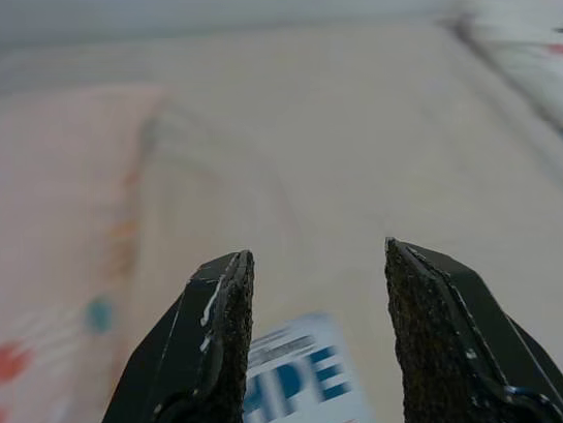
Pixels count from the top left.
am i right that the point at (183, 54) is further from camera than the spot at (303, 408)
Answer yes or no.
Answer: Yes.
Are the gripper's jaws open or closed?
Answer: The gripper's jaws are open, with a wide gap between them.
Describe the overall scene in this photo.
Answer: Two dark gripper fingers reach in from the bottom of the view over a pale, blurry surface. Between them is a light-coloured item with bold blue lettering, and on the left is a pinkish-white item with coloured spots. Part of another whitish item shows in the top right corner.
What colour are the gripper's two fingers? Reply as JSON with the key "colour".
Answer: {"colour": "black"}
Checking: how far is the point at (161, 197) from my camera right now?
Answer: The depth is 51.4 cm.
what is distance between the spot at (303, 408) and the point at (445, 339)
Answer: Around 29.6 cm.
